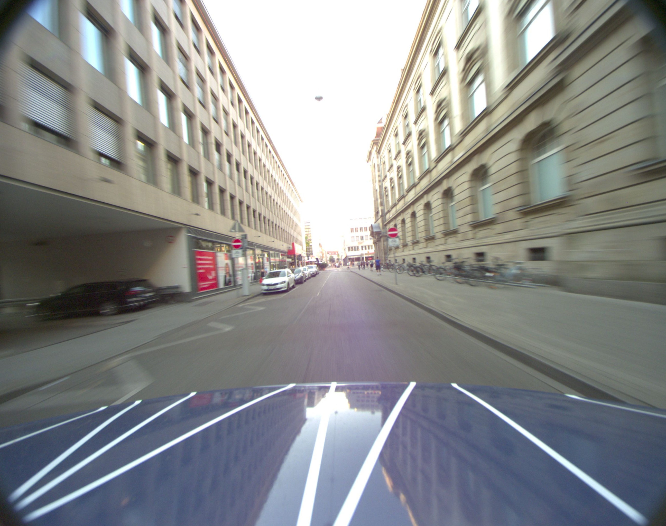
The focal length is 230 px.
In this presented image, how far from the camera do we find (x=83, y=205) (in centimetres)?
740

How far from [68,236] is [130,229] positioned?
3.37m

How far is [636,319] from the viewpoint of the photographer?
4.53 meters

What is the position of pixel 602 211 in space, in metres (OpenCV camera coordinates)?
(6.77, -1.36, 5.91)

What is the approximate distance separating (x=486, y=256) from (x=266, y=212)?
76.6ft

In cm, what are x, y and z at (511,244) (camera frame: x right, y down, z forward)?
(725, -86, 956)

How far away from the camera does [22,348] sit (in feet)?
21.8

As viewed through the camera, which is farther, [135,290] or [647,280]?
[135,290]

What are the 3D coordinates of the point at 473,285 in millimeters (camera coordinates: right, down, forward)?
(5723, 840, 9625)

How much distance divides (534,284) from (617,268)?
3261 millimetres

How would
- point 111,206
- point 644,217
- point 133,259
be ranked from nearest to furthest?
point 644,217
point 111,206
point 133,259

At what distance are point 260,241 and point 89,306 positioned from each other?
1575cm

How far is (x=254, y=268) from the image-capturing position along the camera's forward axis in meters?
22.3

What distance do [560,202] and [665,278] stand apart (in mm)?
3667

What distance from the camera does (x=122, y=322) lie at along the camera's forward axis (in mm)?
8871

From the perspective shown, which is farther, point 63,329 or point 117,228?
point 117,228

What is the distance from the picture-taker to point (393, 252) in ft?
99.8

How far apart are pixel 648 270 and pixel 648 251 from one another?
41 cm

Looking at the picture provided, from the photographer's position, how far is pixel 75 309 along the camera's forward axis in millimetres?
9693

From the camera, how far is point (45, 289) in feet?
40.6

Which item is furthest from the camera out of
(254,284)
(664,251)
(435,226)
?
(254,284)

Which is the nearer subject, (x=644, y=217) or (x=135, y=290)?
(x=644, y=217)

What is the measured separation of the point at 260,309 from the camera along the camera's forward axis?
9.89m
